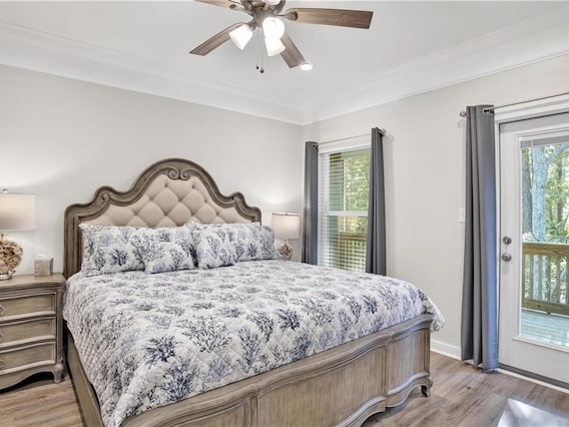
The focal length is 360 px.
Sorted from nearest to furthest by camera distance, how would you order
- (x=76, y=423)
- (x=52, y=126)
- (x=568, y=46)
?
1. (x=76, y=423)
2. (x=568, y=46)
3. (x=52, y=126)

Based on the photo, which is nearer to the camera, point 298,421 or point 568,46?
point 298,421

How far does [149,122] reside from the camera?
142 inches

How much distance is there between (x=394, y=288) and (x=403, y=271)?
1.33 meters

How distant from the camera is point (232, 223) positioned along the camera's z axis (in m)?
4.09

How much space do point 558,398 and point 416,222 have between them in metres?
1.72

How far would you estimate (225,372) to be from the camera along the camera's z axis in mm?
1512

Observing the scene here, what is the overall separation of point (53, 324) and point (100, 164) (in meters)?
1.44

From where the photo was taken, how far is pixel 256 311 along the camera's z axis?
1.74 meters

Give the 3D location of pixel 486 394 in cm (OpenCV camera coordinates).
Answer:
(144, 129, 253)

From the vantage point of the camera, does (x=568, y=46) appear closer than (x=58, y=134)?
Yes

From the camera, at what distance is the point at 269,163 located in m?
4.58

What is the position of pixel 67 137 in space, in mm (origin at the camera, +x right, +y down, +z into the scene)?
(-1926, -672, 3166)

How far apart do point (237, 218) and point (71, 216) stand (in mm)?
1669

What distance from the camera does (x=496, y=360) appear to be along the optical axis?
2.89 metres

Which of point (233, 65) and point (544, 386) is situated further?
point (233, 65)

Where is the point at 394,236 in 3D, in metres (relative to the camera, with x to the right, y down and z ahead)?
(1.16, 0.24, 3.74)

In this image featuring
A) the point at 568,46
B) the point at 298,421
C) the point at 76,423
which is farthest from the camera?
the point at 568,46

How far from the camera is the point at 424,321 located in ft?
8.16

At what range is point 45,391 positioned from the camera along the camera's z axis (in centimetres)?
256

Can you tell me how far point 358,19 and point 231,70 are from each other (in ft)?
6.42

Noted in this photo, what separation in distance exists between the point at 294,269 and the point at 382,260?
46.2 inches

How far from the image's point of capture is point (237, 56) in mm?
3325
